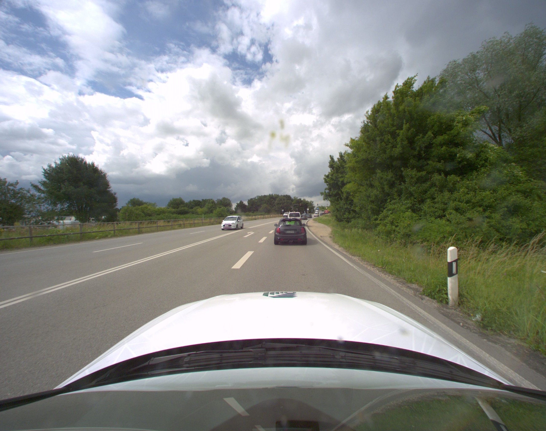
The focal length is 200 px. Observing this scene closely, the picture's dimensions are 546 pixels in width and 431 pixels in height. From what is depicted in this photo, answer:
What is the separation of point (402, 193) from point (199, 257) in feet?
36.2

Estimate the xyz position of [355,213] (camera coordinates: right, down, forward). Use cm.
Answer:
(816, -3, 2125)

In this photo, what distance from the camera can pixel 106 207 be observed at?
123 feet

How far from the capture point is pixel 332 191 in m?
25.4

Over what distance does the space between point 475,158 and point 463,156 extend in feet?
2.31

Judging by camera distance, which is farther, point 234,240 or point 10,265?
point 234,240

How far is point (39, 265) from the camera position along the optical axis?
6.75m

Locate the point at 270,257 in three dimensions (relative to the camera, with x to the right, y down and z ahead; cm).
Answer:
(-24, 157, 758)

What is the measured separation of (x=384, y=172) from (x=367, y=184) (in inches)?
61.1

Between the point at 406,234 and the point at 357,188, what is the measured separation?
10.4 m

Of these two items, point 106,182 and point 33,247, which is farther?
point 106,182

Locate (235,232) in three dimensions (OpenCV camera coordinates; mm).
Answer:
(-3811, 1671, 18800)

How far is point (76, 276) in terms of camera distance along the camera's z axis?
5347 millimetres

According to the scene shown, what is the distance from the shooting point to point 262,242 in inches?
458

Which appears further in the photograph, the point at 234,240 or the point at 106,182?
the point at 106,182

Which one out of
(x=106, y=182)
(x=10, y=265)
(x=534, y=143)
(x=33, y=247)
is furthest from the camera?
(x=106, y=182)

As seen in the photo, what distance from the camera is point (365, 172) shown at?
17.7m

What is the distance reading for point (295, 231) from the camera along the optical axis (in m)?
10.3

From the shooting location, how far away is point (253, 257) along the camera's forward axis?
298 inches

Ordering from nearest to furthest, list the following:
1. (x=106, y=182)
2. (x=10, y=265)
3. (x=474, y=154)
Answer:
(x=10, y=265)
(x=474, y=154)
(x=106, y=182)

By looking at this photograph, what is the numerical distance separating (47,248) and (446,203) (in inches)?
778

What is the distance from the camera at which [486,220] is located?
7.56 meters

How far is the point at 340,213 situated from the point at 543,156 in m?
14.8
